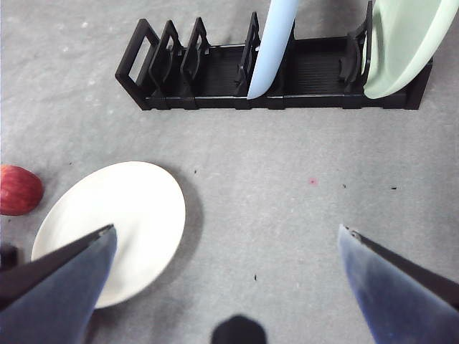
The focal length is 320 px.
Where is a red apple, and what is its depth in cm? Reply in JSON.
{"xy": [18, 190], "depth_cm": 44.8}
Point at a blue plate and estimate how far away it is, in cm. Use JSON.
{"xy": [273, 43], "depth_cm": 32.7}
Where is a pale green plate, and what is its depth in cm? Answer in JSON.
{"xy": [401, 43], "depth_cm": 38.0}
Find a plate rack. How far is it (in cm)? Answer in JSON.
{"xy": [214, 71], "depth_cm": 51.4}
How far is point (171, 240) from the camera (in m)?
0.397
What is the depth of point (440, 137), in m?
0.377
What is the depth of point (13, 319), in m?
0.074
